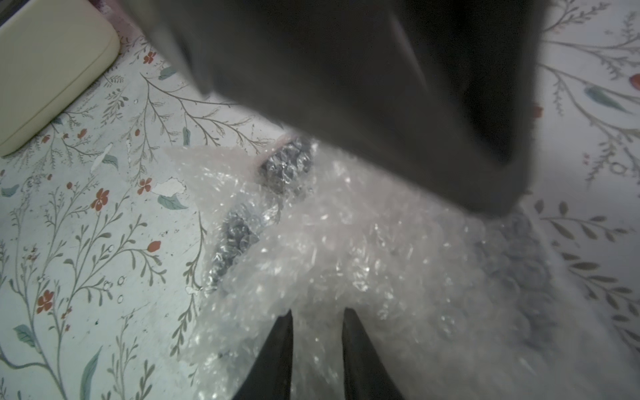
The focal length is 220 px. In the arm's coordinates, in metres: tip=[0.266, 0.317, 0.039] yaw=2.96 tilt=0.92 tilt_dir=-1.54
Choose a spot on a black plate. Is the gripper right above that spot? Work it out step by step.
Black plate: at (238, 230)
Going straight down, the gripper lands at: (330, 320)
Error right in the picture ~ -0.061 m
Error up in the picture ~ 0.048 m
Picture right, in the arm's axes = (cos(yaw), sin(yaw)) = (cos(2.96), sin(2.96)) = (-0.984, 0.181)
Picture up, in the arm's axes = (-sin(yaw), cos(yaw)) = (-0.181, -0.984)
Move = error right * picture right + error up * picture up = -0.061 * (-0.984, 0.181) + 0.048 * (-0.181, -0.984) = (0.051, -0.058) m
Goal = tip + move = (0.266, 0.317) + (0.051, -0.058) = (0.317, 0.259) m
Distance to move = sqrt(0.051**2 + (-0.058)**2) = 0.077 m
Lined up (within 0.02 m)? 0.077 >= 0.02, so no
